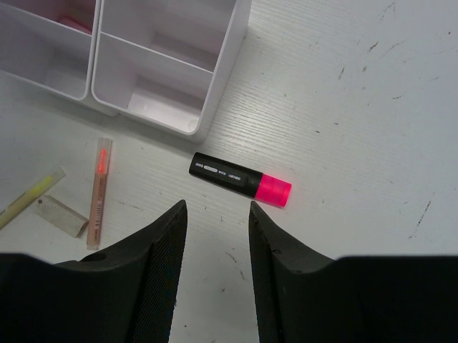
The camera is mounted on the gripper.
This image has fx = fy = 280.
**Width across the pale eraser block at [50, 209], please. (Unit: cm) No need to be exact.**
2 cm

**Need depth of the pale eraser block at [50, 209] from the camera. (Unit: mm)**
290 mm

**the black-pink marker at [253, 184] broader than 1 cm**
yes

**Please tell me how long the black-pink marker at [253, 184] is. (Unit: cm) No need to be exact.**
10 cm

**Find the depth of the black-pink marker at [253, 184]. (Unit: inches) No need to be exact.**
11 in

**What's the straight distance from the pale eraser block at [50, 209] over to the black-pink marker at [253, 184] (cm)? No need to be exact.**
21 cm

